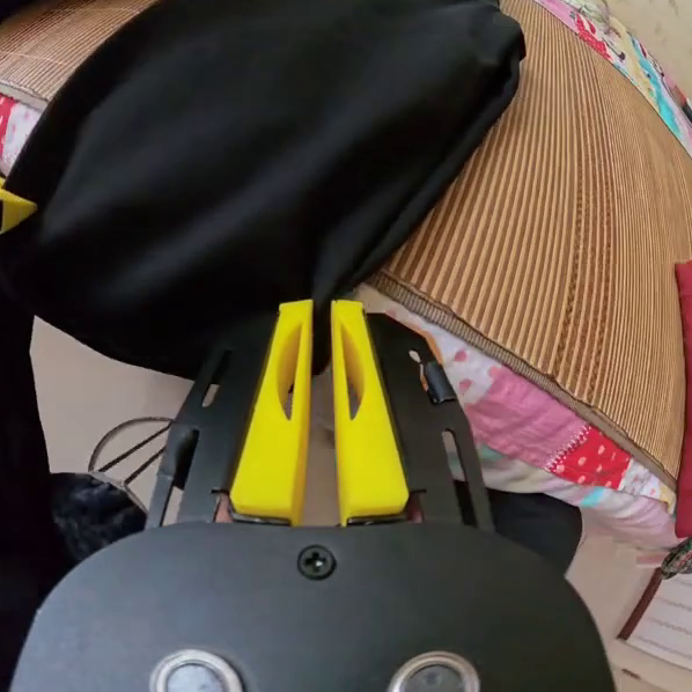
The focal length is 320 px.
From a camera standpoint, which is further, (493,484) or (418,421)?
(493,484)

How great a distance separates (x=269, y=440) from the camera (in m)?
0.072

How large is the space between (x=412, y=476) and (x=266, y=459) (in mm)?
32

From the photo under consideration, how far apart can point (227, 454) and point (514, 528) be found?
12.62 inches

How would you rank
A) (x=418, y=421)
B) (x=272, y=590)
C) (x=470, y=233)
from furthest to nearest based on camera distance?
1. (x=470, y=233)
2. (x=418, y=421)
3. (x=272, y=590)

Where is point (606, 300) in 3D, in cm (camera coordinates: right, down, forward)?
(25.2, -3.7, 25.5)

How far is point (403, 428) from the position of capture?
78mm

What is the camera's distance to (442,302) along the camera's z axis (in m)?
0.207

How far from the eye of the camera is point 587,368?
237 mm

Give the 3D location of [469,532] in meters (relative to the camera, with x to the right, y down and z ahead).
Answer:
(0.023, 0.034, 0.052)

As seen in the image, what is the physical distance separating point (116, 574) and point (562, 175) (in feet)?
1.318

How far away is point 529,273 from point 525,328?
45 millimetres

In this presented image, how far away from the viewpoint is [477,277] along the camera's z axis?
215 millimetres

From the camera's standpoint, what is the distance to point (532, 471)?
0.864ft

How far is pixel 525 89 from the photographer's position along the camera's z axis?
273mm

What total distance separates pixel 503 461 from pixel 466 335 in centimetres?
13.8

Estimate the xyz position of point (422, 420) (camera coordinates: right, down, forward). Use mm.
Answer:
(19, 19, 79)

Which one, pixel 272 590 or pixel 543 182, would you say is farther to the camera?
pixel 543 182

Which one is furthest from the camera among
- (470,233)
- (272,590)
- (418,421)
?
(470,233)

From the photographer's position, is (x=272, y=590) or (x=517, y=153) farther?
(x=517, y=153)

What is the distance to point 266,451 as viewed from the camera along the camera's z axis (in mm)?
69

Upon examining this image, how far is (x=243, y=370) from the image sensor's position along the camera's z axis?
0.288 feet

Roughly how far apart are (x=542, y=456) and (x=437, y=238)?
0.207 m
